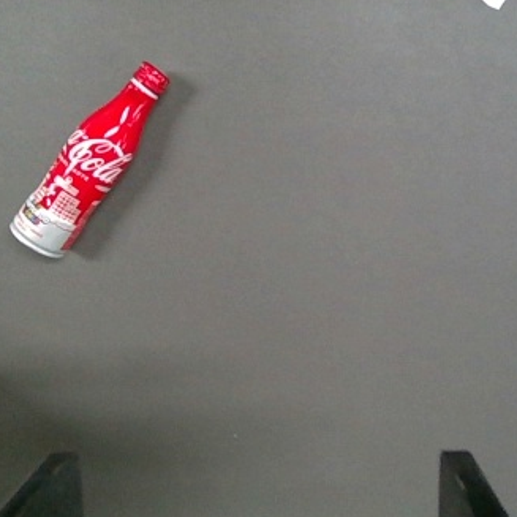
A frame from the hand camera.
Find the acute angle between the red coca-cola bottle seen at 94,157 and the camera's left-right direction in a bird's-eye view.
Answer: 53 degrees
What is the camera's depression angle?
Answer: 82 degrees
